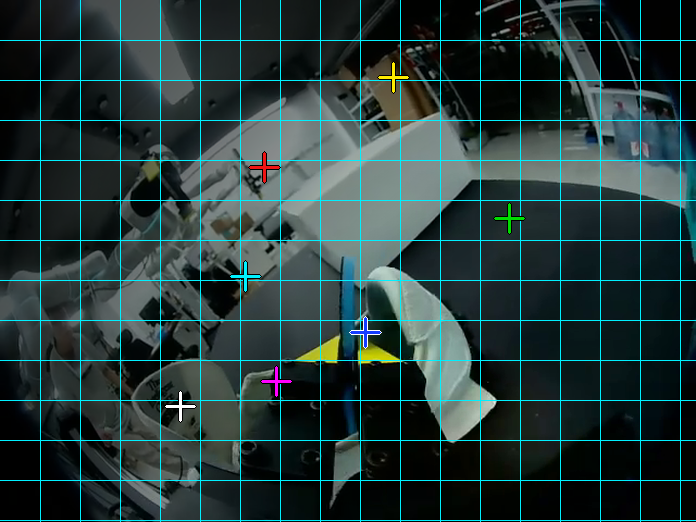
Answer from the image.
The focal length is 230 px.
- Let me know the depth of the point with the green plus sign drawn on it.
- 0.25 m.
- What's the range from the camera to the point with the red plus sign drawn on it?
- 4.13 m.
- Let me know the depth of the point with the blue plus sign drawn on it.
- 0.14 m.
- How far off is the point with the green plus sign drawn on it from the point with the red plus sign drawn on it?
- 4.68 m.
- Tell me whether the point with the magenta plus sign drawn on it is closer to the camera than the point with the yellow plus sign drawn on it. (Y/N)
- Y.
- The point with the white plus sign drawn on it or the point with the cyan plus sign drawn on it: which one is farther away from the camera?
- The point with the cyan plus sign drawn on it.
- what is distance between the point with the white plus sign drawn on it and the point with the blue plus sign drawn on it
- 0.12 m.
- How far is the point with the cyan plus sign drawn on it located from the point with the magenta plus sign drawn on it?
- 4.47 m.
